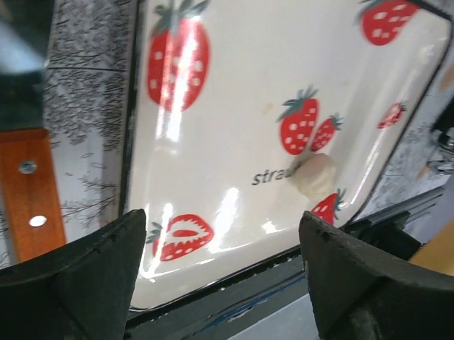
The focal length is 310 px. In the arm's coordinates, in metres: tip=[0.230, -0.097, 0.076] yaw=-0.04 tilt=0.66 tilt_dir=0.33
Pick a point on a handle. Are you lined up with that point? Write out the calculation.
Handle: pixel (21, 146)
Where the gripper would land, going straight down: (156, 151)
Gap right in the picture ≈ -0.065 m
Gap up in the picture ≈ 0.033 m
Picture right, in the arm's axes = (cos(yaw), sin(yaw)) = (cos(-0.04), sin(-0.04)) = (0.999, -0.040)
Picture up, in the arm's axes = (-sin(yaw), cos(yaw)) = (0.040, 0.999)
Move = gap right × picture right + gap up × picture up = -0.065 × (0.999, -0.040) + 0.033 × (0.040, 0.999) = (-0.064, 0.036) m
Goal = tip + move = (0.230, -0.097) + (-0.064, 0.036) = (0.166, -0.061) m
Distance to move = √((-0.064)² + 0.036²) = 0.073 m
Lined up (within 0.02 m)? 0.073 ≥ 0.02, so no
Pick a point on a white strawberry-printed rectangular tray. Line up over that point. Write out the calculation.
White strawberry-printed rectangular tray: pixel (281, 79)
Where the gripper would land, going straight down: (156, 151)
Gap right in the picture ≈ 0.102 m
Gap up in the picture ≈ 0.024 m
Picture right, in the arm's axes = (cos(yaw), sin(yaw)) = (cos(-0.04), sin(-0.04)) = (0.999, -0.040)
Picture up, in the arm's axes = (-sin(yaw), cos(yaw)) = (0.040, 0.999)
Move = gap right × picture right + gap up × picture up = 0.102 × (0.999, -0.040) + 0.024 × (0.040, 0.999) = (0.103, 0.020) m
Goal = tip + move = (0.230, -0.097) + (0.103, 0.020) = (0.333, -0.077) m
Distance to move = √(0.103² + 0.020²) = 0.105 m
Lined up before moving (within 0.02 m)? 0.105 ≥ 0.02, so no
